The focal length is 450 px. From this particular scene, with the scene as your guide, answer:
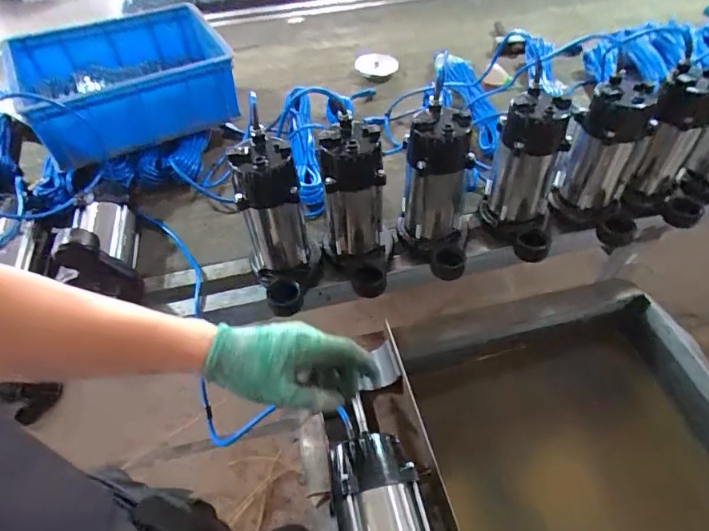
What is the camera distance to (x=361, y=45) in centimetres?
136.3

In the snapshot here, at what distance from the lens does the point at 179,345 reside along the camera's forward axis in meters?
0.417

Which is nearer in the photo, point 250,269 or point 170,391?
point 250,269

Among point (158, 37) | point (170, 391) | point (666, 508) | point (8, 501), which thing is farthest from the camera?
point (170, 391)

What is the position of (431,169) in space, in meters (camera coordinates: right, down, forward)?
(0.116, -0.144, 0.679)

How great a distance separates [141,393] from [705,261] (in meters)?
1.913

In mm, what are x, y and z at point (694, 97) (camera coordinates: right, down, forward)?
(518, -256, 688)

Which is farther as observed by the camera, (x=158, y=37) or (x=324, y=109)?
(x=158, y=37)

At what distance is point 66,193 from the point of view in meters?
0.913

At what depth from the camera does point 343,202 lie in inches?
27.14

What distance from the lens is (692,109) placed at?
27.76 inches

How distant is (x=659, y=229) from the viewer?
0.881 meters

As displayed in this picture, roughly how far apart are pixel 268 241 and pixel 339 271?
12.9 centimetres

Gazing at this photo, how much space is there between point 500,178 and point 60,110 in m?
0.818

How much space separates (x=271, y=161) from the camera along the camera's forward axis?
2.053ft

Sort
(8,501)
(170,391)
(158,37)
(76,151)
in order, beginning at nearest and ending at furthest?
1. (8,501)
2. (76,151)
3. (158,37)
4. (170,391)

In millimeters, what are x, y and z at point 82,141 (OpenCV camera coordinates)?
(-522, -238, 868)

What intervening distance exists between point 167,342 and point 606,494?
26.32 inches

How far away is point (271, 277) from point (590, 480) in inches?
23.32

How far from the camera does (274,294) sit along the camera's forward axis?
750 mm

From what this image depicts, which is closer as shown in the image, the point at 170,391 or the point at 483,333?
the point at 483,333

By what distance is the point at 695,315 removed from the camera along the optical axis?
1.594 meters

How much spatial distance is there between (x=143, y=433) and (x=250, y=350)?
1218mm
